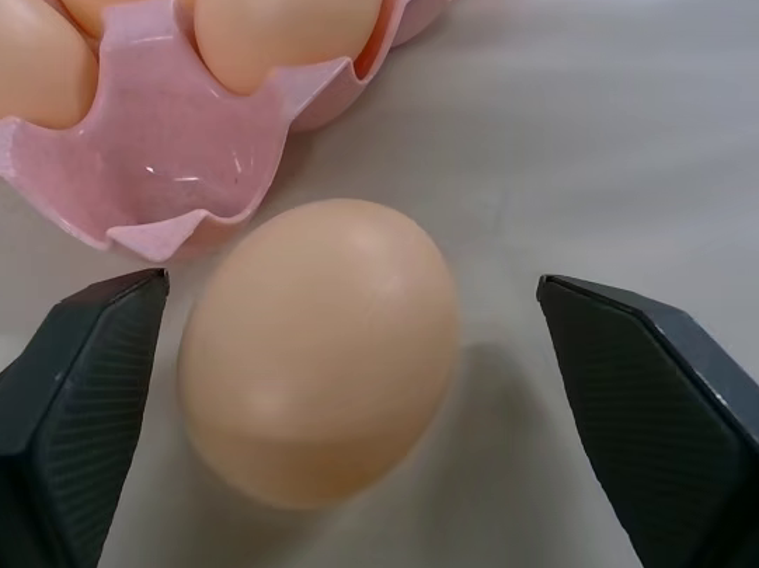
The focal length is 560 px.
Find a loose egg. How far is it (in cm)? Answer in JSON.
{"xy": [319, 352], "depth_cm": 7.4}
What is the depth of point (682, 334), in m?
0.069
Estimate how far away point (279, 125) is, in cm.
11.4
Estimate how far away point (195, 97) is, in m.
0.124
